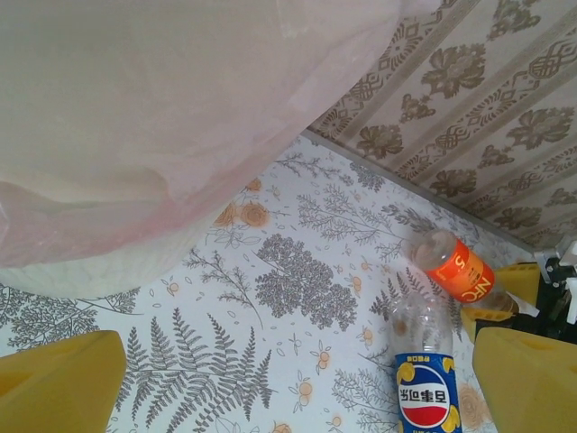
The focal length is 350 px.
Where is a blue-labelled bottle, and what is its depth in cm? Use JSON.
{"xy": [419, 325], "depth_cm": 42.3}
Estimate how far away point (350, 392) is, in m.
0.35
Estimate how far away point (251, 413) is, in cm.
30.3
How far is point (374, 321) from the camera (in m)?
0.40
